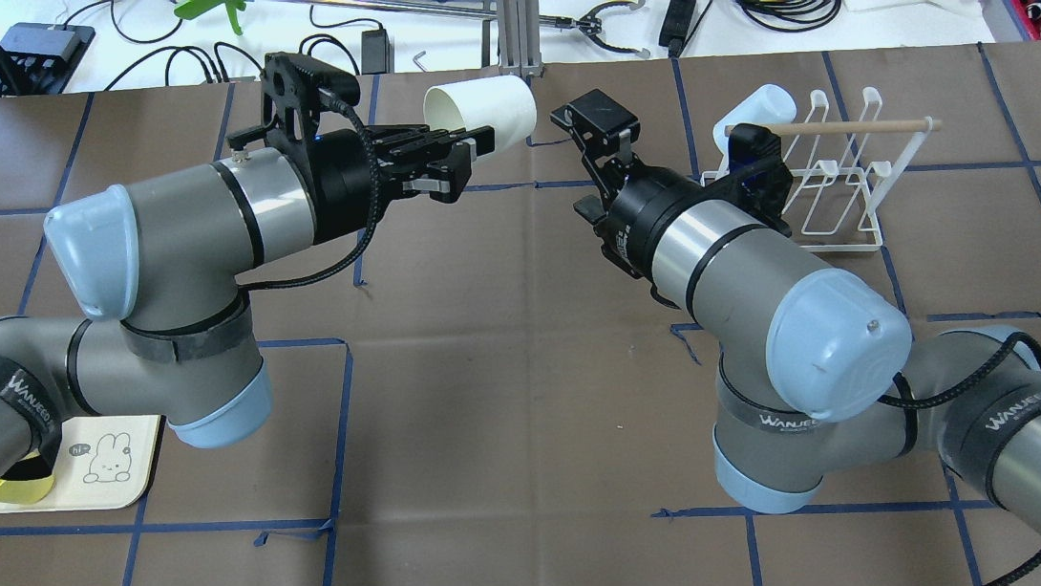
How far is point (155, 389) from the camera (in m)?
0.464
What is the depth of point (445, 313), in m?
0.904
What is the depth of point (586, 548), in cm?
77.1
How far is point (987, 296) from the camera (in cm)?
86.9
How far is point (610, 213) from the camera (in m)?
0.485
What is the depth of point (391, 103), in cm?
106.4
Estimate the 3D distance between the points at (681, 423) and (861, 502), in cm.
22.1
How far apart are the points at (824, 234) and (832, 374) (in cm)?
64.9
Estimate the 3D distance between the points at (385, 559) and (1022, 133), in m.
1.073
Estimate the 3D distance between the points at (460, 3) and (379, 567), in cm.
100.5
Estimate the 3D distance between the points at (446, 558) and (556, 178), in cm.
55.5
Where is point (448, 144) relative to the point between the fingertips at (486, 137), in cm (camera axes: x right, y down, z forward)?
-2.9, 2.0, -4.4
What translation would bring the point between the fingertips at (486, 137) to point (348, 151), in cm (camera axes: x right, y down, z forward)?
-9.4, 4.4, -10.9
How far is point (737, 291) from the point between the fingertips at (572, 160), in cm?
25.2
